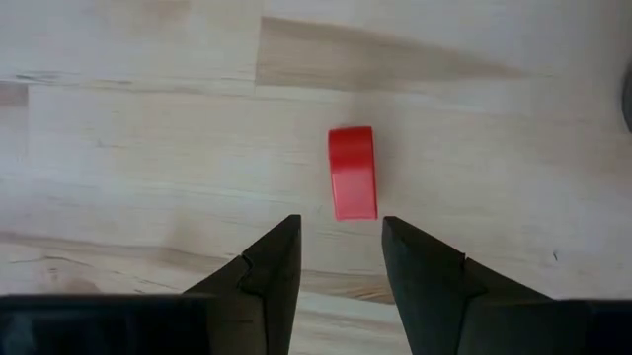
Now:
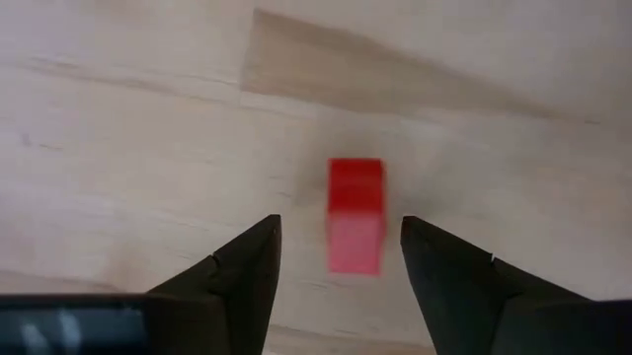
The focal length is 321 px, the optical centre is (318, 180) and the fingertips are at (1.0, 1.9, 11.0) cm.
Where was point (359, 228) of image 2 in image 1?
[356, 184]
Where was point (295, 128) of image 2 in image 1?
[303, 110]
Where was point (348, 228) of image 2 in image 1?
[347, 185]
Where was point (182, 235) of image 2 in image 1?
[222, 204]
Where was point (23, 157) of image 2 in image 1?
[98, 156]
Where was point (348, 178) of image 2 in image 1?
[344, 145]
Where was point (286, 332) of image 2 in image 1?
[313, 274]
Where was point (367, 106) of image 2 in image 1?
[360, 86]
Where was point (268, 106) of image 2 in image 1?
[279, 95]
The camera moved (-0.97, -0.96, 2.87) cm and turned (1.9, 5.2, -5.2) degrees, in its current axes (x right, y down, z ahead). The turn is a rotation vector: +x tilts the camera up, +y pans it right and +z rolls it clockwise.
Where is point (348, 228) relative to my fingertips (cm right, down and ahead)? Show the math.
In image 1: (347, 185)
Lens distortion: small
Corrected for the turn = (347, 185) rotated by (-1.9, -5.2, 5.2) degrees = (317, 197)
Parallax in x = 317 - 348 = -31 px
Pixels from centre = 317 - 318 = -1 px
Depth = (focal length × move right - pixels from centre × move ahead) / parallax = (321 × (-0.97) - (-1) × 2.87) / (-31) = (-311.37 - (-2.87)) / (-31) = -308.5 / (-31) = 10.0 cm
Right of the camera = (x - centre x) × depth / focal length = (348 - 318) × 10.0 / 321 = 0.9 cm
Down from the camera = (y - centre y) × depth / focal length = (228 - 180) × 10.0 / 321 = 1.5 cm
Offset = (right, down, depth) - fingertips = (0.9, 1.5, 10.0) - (1.0, 1.9, 11.0) = (-0.1, -0.4, -1.0) cm
Would closing now pinch that exact spot? yes
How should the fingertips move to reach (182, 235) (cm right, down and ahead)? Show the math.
In image 1: (222, 204)
Lens distortion: small
Corrected for the turn = (222, 204) rotated by (-1.9, -5.2, 5.2) degrees = (187, 205)
Parallax in y = 205 - 235 = -30 px
Pixels from centre = 205 - 180 = 25 px
Depth = (focal length × move down - pixels from centre × move ahead) / parallax = (321 × (-0.96) - 25 × 2.87) / (-30) = (-308.16 - 71.75) / (-30) = -379.91 / (-30) = 12.7 cm
Right of the camera = (x - centre x) × depth / focal length = (182 - 318) × 12.7 / 321 = -5.4 cm
Down from the camera = (y - centre y) × depth / focal length = (235 - 180) × 12.7 / 321 = 2.2 cm
Offset = (right, down, depth) - fingertips = (-5.4, 2.2, 12.7) - (1.0, 1.9, 11.0) = (-6.4, 0.3, 1.7) cm
Would closing now pinch that exact spot? no
